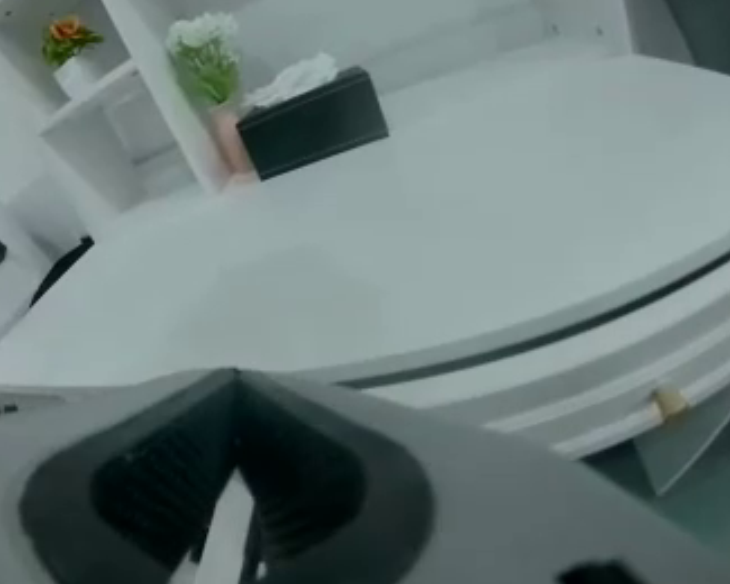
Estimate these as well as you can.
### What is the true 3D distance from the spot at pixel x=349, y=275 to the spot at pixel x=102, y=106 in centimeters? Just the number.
72.7

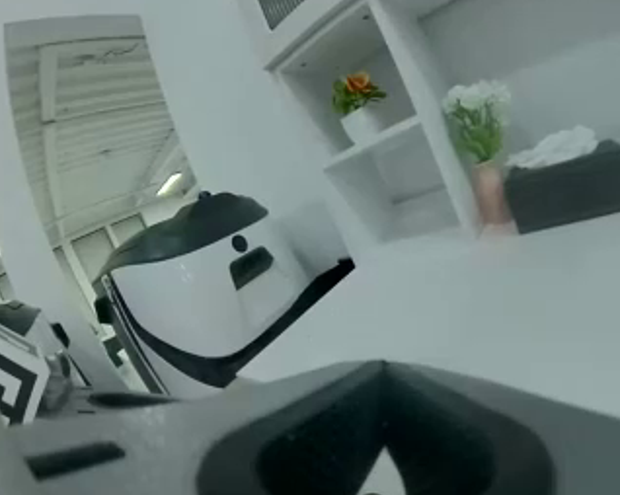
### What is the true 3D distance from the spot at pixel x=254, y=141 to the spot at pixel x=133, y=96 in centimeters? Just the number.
221.0

